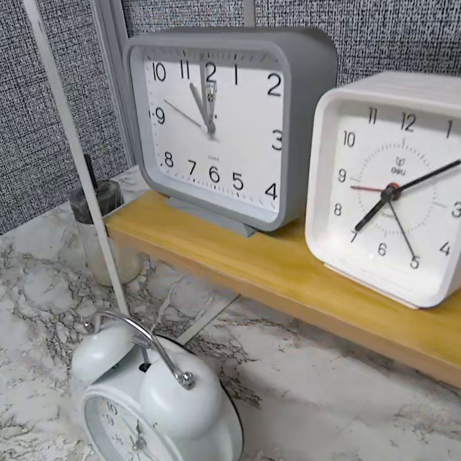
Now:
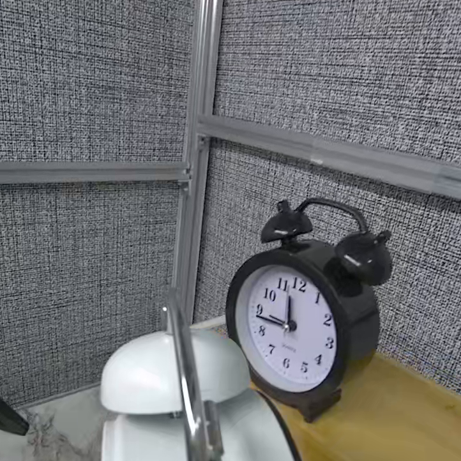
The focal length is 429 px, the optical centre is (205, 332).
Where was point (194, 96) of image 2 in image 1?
out of view
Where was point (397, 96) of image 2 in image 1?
out of view
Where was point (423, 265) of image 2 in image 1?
out of view
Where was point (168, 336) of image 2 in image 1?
moved
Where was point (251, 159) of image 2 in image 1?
out of view
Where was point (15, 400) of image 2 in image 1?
out of view
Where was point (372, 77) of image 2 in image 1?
out of view
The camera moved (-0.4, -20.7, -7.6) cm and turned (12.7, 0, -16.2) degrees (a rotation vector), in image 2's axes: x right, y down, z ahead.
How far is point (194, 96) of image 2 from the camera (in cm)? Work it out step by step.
Same point in image 1: out of view, so can't triangulate
Depth ~ 82.0 cm
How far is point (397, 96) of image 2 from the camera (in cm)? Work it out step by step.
Same point in image 1: out of view, so can't triangulate
Depth ~ 55.7 cm
